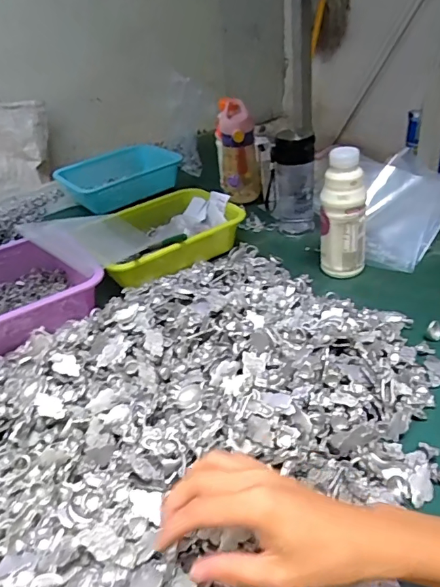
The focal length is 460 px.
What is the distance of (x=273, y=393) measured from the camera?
0.437 meters

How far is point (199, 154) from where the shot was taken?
125.2 centimetres

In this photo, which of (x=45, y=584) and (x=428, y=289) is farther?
(x=428, y=289)

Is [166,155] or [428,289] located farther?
[166,155]

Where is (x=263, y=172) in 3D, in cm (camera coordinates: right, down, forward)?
(9.6, -26.5, 101.5)

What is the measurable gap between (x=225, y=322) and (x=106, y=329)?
0.144 m

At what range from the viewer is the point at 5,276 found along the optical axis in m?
0.782

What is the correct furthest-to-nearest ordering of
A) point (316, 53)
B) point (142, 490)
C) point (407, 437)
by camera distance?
point (316, 53) → point (407, 437) → point (142, 490)

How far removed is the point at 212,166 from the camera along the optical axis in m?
1.231

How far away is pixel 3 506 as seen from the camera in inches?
16.09

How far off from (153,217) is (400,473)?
627 millimetres

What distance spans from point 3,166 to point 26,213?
829 millimetres

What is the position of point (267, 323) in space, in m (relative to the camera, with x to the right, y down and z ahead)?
(0.056, 0.036, 0.552)

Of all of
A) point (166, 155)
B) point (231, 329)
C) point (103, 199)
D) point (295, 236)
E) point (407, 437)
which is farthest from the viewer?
point (166, 155)

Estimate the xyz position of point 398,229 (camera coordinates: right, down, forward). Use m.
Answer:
(0.307, -0.109, 0.801)

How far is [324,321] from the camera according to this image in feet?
1.763

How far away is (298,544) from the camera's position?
0.270m

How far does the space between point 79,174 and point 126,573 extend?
0.964 m

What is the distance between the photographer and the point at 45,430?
48.0 cm

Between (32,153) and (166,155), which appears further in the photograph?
(32,153)

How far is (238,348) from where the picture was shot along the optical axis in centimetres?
53.7

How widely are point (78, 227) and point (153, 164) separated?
403 mm

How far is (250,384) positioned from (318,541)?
0.617 feet
